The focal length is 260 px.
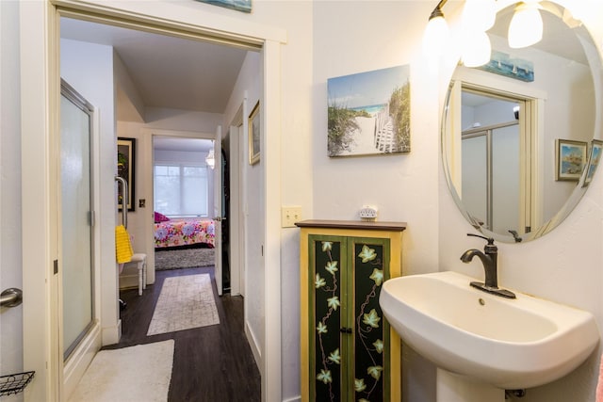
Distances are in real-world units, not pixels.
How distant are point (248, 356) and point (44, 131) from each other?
191cm

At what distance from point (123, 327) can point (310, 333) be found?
214 centimetres

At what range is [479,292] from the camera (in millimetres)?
948

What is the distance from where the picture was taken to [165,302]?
2.98 metres

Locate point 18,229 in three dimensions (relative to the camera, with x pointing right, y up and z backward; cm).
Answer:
(-109, -11, -99)

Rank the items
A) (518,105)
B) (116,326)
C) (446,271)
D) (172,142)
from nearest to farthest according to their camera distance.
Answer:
(518,105)
(446,271)
(116,326)
(172,142)

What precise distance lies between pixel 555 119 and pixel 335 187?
2.93 feet

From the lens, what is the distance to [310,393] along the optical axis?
1284 mm

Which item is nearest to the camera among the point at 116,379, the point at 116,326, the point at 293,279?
the point at 293,279

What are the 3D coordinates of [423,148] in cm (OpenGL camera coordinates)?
(59, 26, -126)

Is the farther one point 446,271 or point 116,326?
point 116,326

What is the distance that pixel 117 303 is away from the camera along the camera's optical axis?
87.7 inches

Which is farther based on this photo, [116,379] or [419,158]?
[116,379]

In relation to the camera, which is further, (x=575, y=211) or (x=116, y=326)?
(x=116, y=326)

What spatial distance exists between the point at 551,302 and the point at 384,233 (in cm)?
56

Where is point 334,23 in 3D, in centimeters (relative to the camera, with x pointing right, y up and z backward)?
(19, 99, -143)

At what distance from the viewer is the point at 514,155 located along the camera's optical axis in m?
0.94

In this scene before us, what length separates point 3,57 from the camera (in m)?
0.97

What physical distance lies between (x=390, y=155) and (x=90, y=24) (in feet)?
7.62

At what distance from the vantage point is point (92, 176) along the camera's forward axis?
212cm

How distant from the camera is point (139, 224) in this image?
141 inches

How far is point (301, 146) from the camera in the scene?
57.3 inches

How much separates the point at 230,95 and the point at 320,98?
212 centimetres
